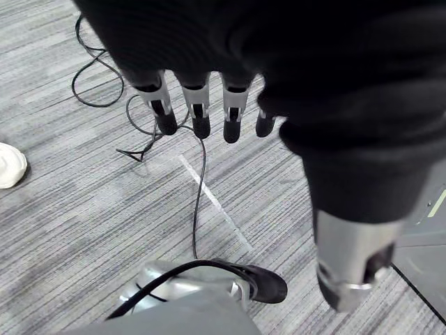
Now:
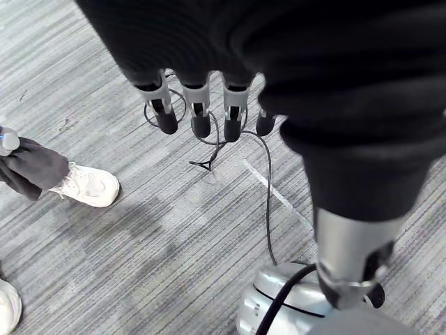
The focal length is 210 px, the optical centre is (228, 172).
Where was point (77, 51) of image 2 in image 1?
out of view
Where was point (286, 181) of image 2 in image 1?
[218, 182]
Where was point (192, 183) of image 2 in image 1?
[120, 172]
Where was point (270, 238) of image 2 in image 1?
[195, 236]
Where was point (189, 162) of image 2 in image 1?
[117, 150]
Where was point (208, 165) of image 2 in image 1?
[140, 156]
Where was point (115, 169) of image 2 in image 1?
[25, 146]
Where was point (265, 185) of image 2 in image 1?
[198, 184]
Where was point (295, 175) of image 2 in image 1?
[228, 177]
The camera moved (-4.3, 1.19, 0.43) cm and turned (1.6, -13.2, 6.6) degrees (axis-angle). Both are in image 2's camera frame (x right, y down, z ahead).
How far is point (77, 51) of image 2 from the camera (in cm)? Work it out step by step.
Same point in image 1: out of view, so can't triangulate
Estimated depth ≈ 84.8 cm
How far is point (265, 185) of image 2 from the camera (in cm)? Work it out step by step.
Same point in image 1: (198, 184)
Lens distortion: small
With the camera's turn undone = (198, 184) rotated by (-1.6, 13.2, -6.6) degrees = (248, 190)
Shift in x = 248 − 265 = -17 px
Pixels from centre = 248 − 228 = 20 px
Depth = (focal length × move right − pixels from centre × move ahead) / shift = (210 × (-4.3) − 20 × 0.43) / (-17) = (-903 − 8.6) / (-17) = -911.6 / (-17) = 53.6 cm
